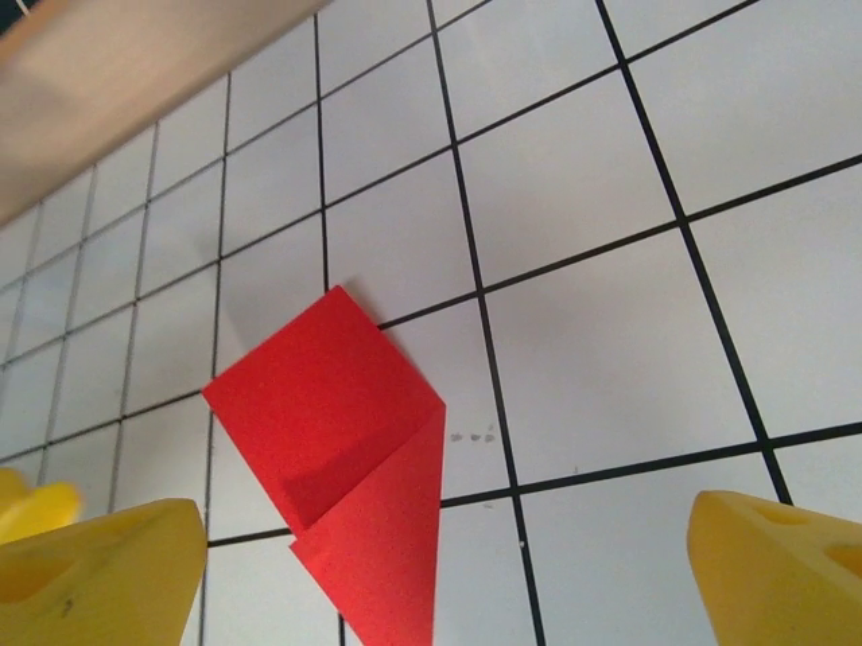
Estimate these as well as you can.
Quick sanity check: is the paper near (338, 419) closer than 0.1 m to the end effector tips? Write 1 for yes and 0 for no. 0
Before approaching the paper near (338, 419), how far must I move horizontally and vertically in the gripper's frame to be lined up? left by 0.051 m, down by 0.094 m
